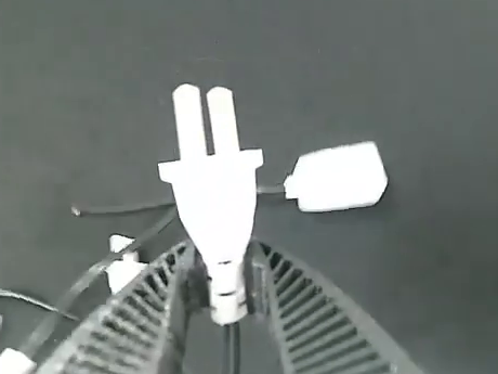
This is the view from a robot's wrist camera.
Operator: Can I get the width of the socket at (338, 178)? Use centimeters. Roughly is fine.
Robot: 4 cm
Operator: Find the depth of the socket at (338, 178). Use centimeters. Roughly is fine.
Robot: 28 cm
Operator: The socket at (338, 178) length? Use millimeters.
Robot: 60 mm
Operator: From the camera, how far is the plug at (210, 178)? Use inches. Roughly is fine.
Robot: 4 in
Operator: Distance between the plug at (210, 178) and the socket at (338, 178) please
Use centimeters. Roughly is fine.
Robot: 18 cm
